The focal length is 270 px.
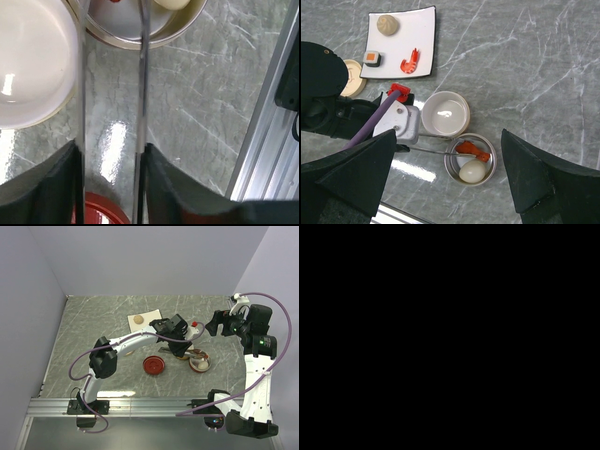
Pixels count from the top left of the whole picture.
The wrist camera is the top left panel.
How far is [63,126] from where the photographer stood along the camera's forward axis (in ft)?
0.82

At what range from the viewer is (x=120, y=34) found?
245mm

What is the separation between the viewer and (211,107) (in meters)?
0.30

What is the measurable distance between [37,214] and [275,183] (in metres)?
0.34

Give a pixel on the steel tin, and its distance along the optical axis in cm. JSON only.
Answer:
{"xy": [113, 20], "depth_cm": 23.7}

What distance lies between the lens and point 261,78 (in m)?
0.31

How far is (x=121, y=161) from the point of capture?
277mm

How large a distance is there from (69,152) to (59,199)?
30mm

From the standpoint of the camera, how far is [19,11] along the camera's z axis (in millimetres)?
208

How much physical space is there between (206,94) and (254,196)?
14.8cm

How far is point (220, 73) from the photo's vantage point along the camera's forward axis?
0.29 metres

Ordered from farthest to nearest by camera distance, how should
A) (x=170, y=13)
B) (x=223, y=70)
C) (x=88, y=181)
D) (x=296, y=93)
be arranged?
(x=296, y=93) → (x=223, y=70) → (x=88, y=181) → (x=170, y=13)

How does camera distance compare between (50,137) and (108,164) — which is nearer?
(50,137)

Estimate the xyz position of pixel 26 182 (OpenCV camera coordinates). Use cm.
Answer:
(-4.0, 2.3, 8.3)

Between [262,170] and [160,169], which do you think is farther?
[262,170]

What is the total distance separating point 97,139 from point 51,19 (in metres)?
0.12

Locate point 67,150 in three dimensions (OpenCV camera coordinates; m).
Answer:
(-0.038, 0.018, 0.122)

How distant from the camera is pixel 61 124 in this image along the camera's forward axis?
251mm
